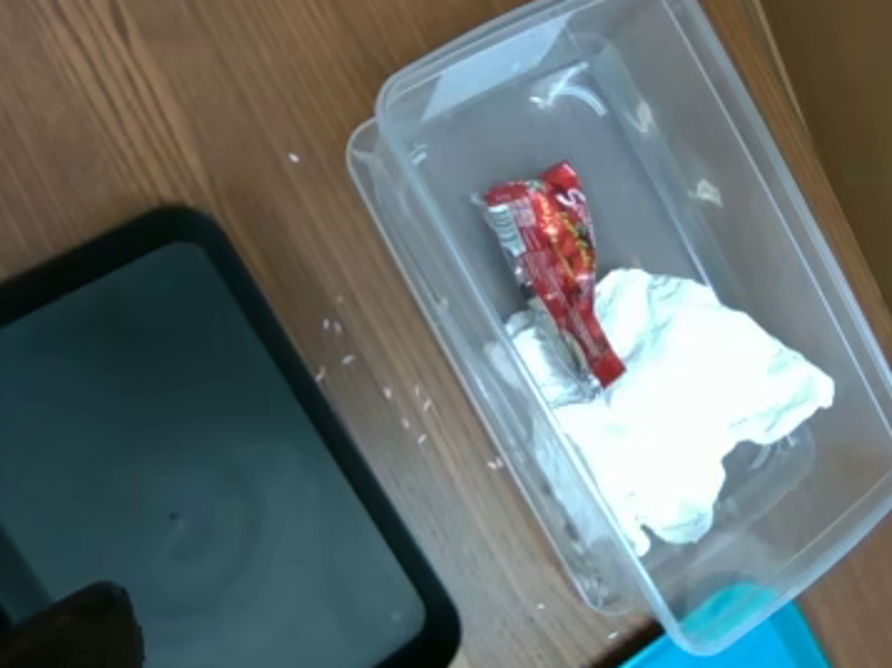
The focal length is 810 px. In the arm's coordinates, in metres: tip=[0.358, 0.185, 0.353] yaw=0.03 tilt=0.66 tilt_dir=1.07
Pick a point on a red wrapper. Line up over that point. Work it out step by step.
Red wrapper: pixel (536, 208)
Spot straight below the gripper: (278, 470)
Gap right in the picture ≈ 0.135 m
Gap up in the picture ≈ 0.150 m
Picture right, in the arm's axes = (cos(yaw), sin(yaw)) = (cos(0.03), sin(0.03)) = (1.000, 0.030)
Picture up, in the arm's axes = (-sin(yaw), cos(yaw)) = (-0.030, 1.000)
Move = gap right * picture right + gap up * picture up = 0.135 * (1.000, 0.030) + 0.150 * (-0.030, 1.000) = (0.131, 0.154) m
New position = tip + move = (0.358, 0.185) + (0.131, 0.154) = (0.489, 0.339) m
Distance to move = sqrt(0.131^2 + 0.154^2) = 0.202 m
Lined up before moving (within 0.02 m)? 0.202 >= 0.02, so no
